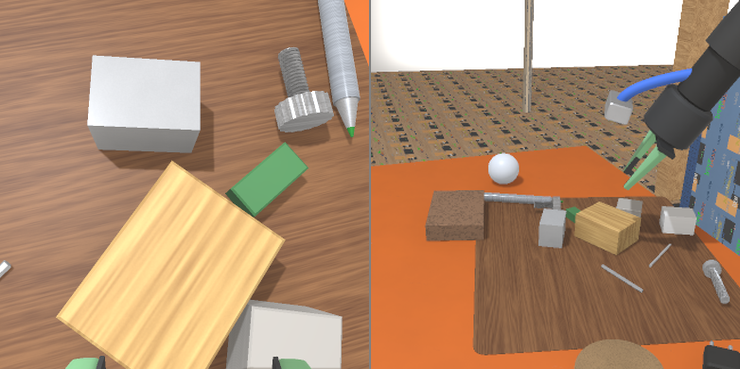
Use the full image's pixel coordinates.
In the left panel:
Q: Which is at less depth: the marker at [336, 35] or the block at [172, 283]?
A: The block
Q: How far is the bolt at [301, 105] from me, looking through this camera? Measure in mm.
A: Around 183mm
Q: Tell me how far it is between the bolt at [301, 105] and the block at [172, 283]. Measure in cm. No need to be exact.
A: Around 11cm
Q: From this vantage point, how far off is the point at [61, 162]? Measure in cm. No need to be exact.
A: Around 19cm
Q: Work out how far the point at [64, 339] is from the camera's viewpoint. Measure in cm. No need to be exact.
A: Around 18cm
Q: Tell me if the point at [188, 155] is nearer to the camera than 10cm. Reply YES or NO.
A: NO
